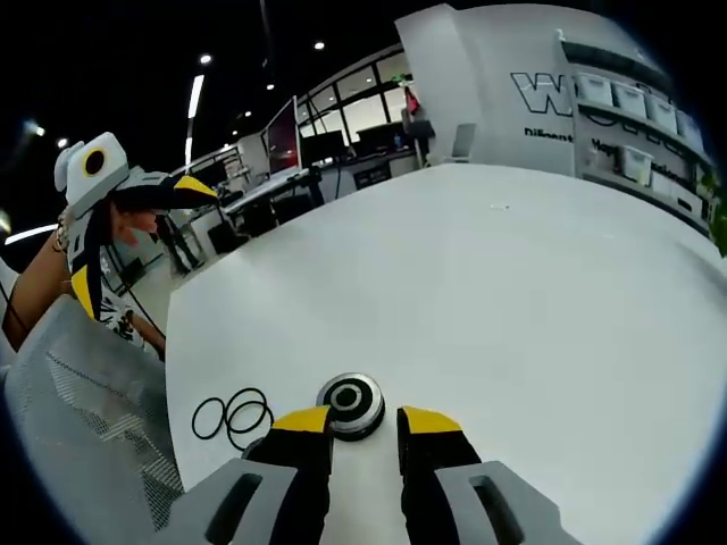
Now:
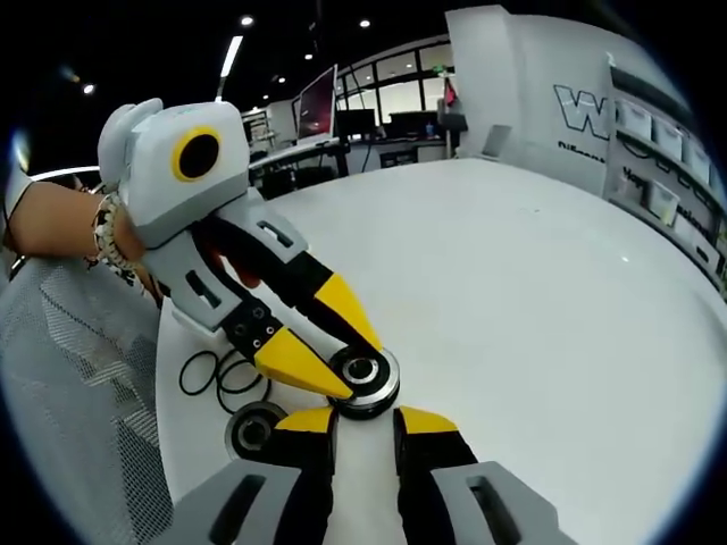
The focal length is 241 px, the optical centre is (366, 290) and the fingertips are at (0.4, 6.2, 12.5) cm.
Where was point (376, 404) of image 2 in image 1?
[364, 425]
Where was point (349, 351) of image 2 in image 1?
[335, 381]
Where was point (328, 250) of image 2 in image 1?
[313, 284]
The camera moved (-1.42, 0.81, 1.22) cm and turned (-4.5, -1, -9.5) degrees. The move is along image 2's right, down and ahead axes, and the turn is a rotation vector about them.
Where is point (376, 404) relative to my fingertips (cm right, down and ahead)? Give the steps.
Same point in image 1: (364, 425)
Lens distortion: too large to triangulate
Depth by eye ≈ 11.2 cm
Right of the camera ≈ 0.5 cm
Down from the camera ≈ 5.8 cm
Offset = (right, down, depth) - fingertips = (0.5, 5.8, 11.2) - (0.4, 6.2, 12.5) = (0.1, -0.4, -1.3) cm
Between the fingers? yes
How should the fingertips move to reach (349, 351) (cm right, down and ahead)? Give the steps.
Same point in image 1: (335, 381)
Lens distortion: too large to triangulate
Depth by eye ≈ 13.3 cm
Right of the camera = (x - centre x) · depth / focal length = (349 - 366) · 13.3 / 241 = -0.9 cm
Down from the camera = (y - centre y) · depth / focal length = (351 - 290) · 13.3 / 241 = 3.4 cm
Offset = (right, down, depth) - fingertips = (-0.9, 3.4, 13.3) - (0.4, 6.2, 12.5) = (-1.3, -2.8, 0.8) cm
Between the fingers? no
